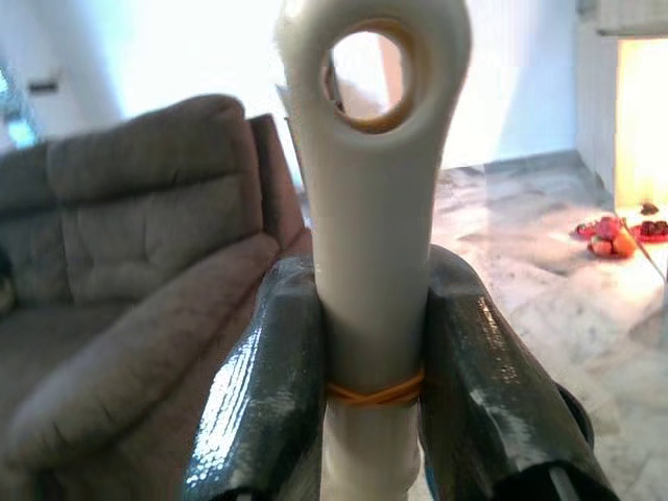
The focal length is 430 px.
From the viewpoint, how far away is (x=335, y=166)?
0.06 meters

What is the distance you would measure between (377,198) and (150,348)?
84.1 centimetres

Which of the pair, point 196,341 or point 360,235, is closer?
point 360,235

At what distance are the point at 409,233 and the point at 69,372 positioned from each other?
928 millimetres

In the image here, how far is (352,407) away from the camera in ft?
0.26

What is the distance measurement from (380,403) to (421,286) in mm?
24

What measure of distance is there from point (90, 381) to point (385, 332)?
858mm

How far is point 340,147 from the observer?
60 mm

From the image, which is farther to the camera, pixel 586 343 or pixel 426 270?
pixel 586 343

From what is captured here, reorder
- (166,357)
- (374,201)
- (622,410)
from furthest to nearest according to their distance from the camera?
(622,410) → (166,357) → (374,201)

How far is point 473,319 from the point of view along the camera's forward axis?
6.9 cm

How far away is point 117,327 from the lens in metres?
0.88

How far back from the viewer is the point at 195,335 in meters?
0.84

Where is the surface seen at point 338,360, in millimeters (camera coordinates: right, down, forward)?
(0, 20, 77)

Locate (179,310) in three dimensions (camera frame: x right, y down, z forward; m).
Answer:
(-0.324, 0.124, 0.877)

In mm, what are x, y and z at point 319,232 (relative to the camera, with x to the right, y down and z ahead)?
(-3, -3, 70)

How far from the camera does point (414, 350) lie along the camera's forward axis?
0.08 metres

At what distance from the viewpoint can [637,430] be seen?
3.215 feet

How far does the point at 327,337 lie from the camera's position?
75 mm

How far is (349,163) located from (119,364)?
851mm

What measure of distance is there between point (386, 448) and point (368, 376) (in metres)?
0.02

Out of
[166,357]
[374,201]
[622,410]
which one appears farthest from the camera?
[622,410]
